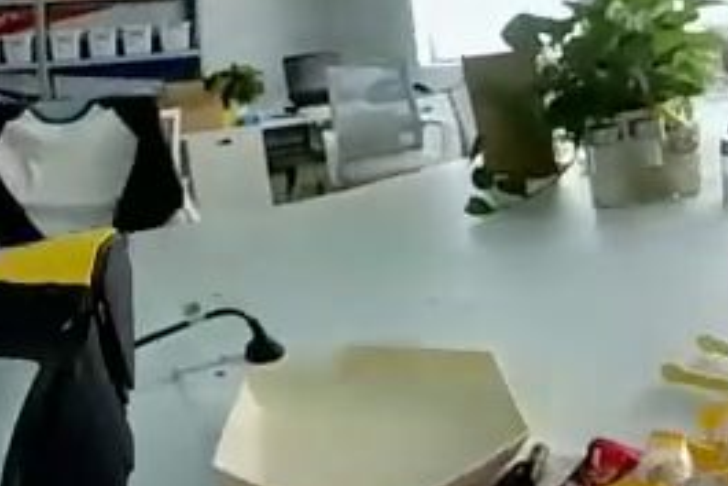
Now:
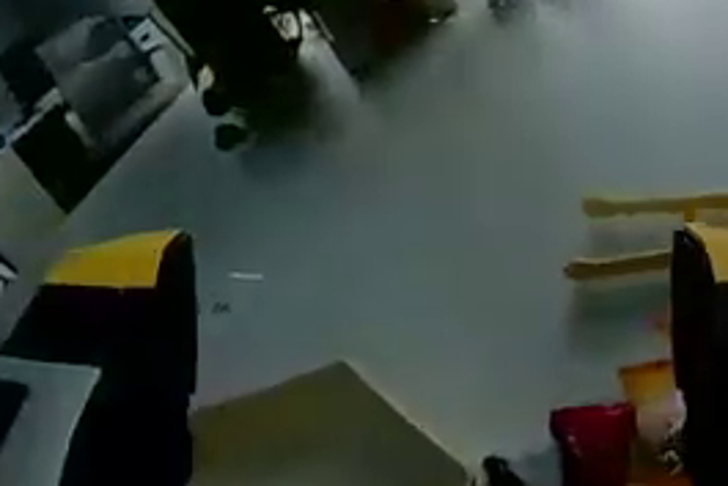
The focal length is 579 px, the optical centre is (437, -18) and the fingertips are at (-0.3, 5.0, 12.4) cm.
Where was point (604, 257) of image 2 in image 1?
[694, 370]
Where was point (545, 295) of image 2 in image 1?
[640, 378]
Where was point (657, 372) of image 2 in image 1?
[676, 439]
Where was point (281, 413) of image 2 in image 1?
[420, 366]
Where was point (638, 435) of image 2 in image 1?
[636, 467]
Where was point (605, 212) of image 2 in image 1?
[711, 349]
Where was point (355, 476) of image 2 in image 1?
[438, 418]
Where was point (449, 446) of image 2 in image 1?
[527, 419]
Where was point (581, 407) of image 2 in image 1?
[614, 441]
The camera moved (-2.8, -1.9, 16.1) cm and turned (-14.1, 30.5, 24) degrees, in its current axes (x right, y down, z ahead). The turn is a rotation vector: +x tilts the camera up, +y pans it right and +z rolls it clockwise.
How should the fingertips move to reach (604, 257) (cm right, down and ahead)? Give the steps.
Match in image 1: (694, 370)
Lens distortion: too large to triangulate
Depth ≈ 28.6 cm
Right of the camera ≈ 9.3 cm
Down from the camera ≈ 15.3 cm
Offset = (right, down, depth) − fingertips = (9.3, 15.3, 28.6) − (-0.3, 5.0, 12.4) = (9.6, 10.3, 16.2) cm
Between the fingers? no
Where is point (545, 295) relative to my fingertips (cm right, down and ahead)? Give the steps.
Match in image 1: (640, 378)
Lens distortion: too large to triangulate
Depth ≈ 28.3 cm
Right of the camera ≈ 6.0 cm
Down from the camera ≈ 17.3 cm
Offset = (right, down, depth) − fingertips = (6.0, 17.3, 28.3) − (-0.3, 5.0, 12.4) = (6.3, 12.3, 15.9) cm
Between the fingers? no
